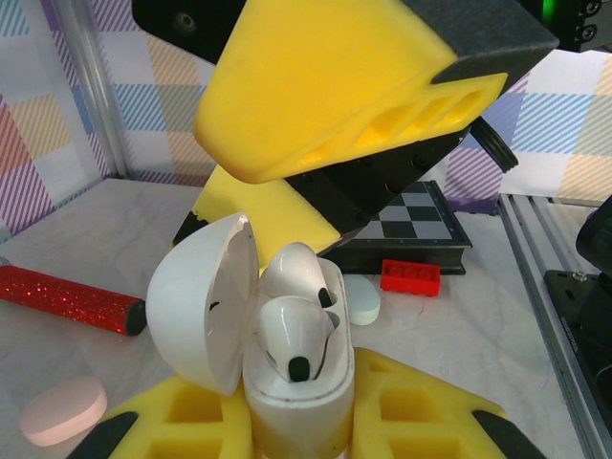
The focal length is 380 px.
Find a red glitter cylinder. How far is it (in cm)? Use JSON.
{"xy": [67, 298], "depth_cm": 38.9}
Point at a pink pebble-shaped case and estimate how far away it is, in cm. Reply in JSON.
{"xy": [62, 409], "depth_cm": 29.3}
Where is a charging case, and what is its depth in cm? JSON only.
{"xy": [295, 387], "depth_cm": 6.0}
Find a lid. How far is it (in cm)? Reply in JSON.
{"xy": [195, 311], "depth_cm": 5.9}
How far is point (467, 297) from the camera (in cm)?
42.0
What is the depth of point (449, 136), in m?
0.118
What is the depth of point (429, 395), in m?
0.065
